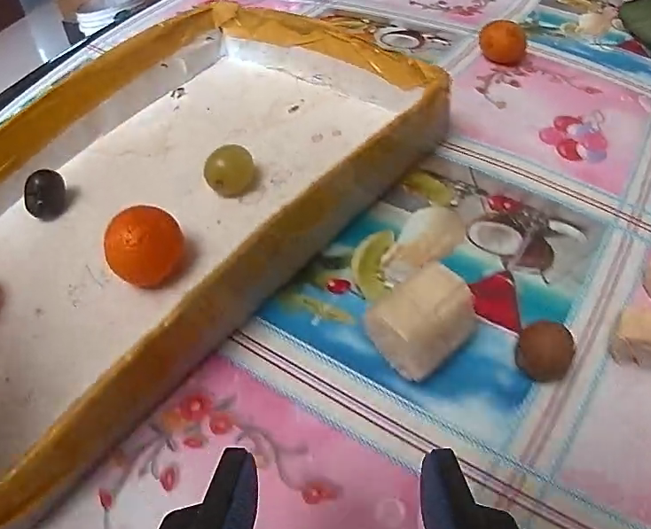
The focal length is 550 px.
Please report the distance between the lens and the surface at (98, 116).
The camera is 0.313 m from the surface at (98, 116).
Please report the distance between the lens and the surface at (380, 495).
The camera is 0.165 m from the surface at (380, 495).
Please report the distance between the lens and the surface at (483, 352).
The camera is 0.197 m from the surface at (483, 352).
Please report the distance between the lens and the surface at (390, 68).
The camera is 0.282 m from the surface at (390, 68).
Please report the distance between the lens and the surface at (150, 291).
The camera is 0.231 m from the surface at (150, 291).
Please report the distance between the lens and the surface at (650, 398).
The camera is 0.175 m from the surface at (650, 398).
